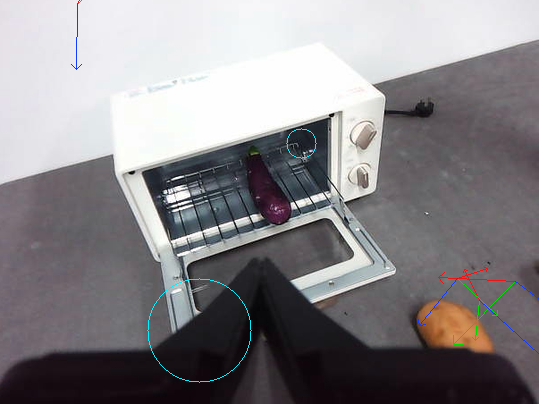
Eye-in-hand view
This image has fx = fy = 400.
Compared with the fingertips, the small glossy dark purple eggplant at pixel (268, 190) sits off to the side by one centimetre to the right.
